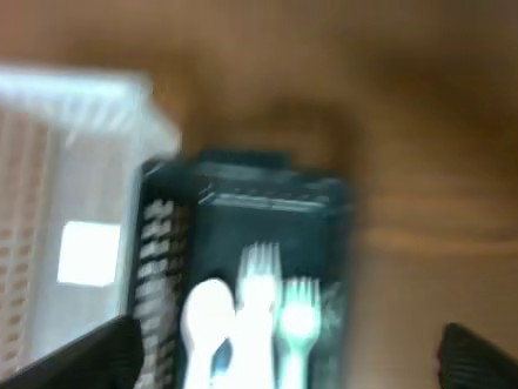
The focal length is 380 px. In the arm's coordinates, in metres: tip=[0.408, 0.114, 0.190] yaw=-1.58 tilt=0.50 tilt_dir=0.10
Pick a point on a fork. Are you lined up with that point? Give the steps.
Fork: at (300, 316)
Where the gripper would land: (304, 275)
Error right in the picture: about -0.004 m
Error up in the picture: about -0.029 m
Picture right, in the arm's axes = (cos(yaw), sin(yaw)) = (cos(-1.58), sin(-1.58)) = (-0.009, -1.000)
Picture up, in the arm's axes = (-sin(yaw), cos(yaw)) = (1.000, -0.009)
Move = error right * picture right + error up * picture up = -0.004 * (-0.009, -1.000) + (-0.029) * (1.000, -0.009) = (-0.029, 0.004) m
Target = tip + move = (0.408, 0.114) + (-0.029, 0.004) = (0.379, 0.118) m
Distance to move = sqrt((-0.029)^2 + 0.004^2) = 0.029 m
Lined up (within 0.02 m)? 0.029 >= 0.02, so no
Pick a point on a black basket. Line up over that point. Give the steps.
Black basket: at (227, 200)
Where the gripper would land: (304, 275)
Error right in the picture: about -0.060 m
Error up in the picture: about 0.055 m
Picture right, in the arm's axes = (cos(yaw), sin(yaw)) = (cos(-1.58), sin(-1.58)) = (-0.009, -1.000)
Picture up, in the arm's axes = (-sin(yaw), cos(yaw)) = (1.000, -0.009)
Move = error right * picture right + error up * picture up = -0.060 * (-0.009, -1.000) + 0.055 * (1.000, -0.009) = (0.056, 0.060) m
Target = tip + move = (0.408, 0.114) + (0.056, 0.060) = (0.464, 0.174) m
Distance to move = sqrt(0.056^2 + 0.060^2) = 0.082 m
Lined up to begin with (within 0.02 m)? 0.082 >= 0.02, so no
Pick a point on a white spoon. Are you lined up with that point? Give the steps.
White spoon: at (209, 304)
Where the gripper would land: (304, 275)
Error right in the picture: about -0.070 m
Error up in the picture: about -0.022 m
Picture right, in the arm's axes = (cos(yaw), sin(yaw)) = (cos(-1.58), sin(-1.58)) = (-0.009, -1.000)
Picture up, in the arm's axes = (-sin(yaw), cos(yaw)) = (1.000, -0.009)
Move = error right * picture right + error up * picture up = -0.070 * (-0.009, -1.000) + (-0.022) * (1.000, -0.009) = (-0.021, 0.070) m
Target = tip + move = (0.408, 0.114) + (-0.021, 0.070) = (0.387, 0.184) m
Distance to move = sqrt((-0.021)^2 + 0.070^2) = 0.073 m
Lined up (within 0.02 m)? 0.073 >= 0.02, so no
